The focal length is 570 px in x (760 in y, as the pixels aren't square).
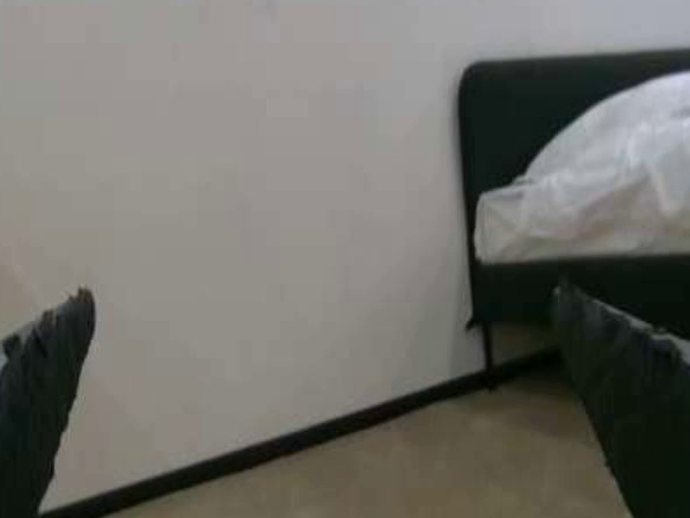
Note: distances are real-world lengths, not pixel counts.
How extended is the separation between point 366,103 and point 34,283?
3.516 ft

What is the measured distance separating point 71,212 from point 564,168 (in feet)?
4.74

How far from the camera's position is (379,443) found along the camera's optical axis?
165.7 cm

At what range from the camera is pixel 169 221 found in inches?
60.79

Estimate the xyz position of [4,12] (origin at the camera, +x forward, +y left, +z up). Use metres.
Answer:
(1.353, 0.851, 0.463)

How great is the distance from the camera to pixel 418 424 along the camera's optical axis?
1759 millimetres

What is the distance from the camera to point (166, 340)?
1.52 m

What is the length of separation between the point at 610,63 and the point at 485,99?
598 mm

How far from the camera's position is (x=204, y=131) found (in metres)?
1.60

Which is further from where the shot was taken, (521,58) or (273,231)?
(521,58)

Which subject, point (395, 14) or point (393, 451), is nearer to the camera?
point (393, 451)

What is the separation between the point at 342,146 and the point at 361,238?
225 mm

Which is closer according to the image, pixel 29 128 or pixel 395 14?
pixel 29 128

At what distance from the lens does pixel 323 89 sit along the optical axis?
1.79 meters

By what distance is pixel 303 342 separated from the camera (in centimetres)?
171.8

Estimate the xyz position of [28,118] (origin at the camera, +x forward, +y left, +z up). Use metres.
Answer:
(1.376, 0.807, 0.269)

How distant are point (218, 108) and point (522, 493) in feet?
3.59

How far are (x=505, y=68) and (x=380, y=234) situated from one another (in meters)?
0.65

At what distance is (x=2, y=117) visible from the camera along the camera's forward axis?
134.6 cm

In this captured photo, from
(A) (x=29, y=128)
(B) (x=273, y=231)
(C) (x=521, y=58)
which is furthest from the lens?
(C) (x=521, y=58)

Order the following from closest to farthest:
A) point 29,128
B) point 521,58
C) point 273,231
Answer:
point 29,128 → point 273,231 → point 521,58

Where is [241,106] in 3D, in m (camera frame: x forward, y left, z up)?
(1.657, 0.308, 0.334)

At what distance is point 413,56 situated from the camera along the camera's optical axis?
1953 mm
